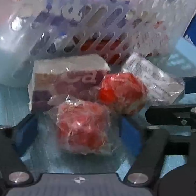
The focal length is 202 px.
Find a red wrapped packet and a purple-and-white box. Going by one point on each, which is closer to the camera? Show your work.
Red wrapped packet: pixel (83, 129), depth ≈ 13.0 cm
Purple-and-white box: pixel (67, 80), depth ≈ 16.9 cm
Depths: 13.0 < 16.9
Answer: red wrapped packet
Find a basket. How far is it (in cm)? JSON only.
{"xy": [2, 21], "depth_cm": 15.5}
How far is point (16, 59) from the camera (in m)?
0.182
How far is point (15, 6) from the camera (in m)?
0.148
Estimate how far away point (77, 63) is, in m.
0.173
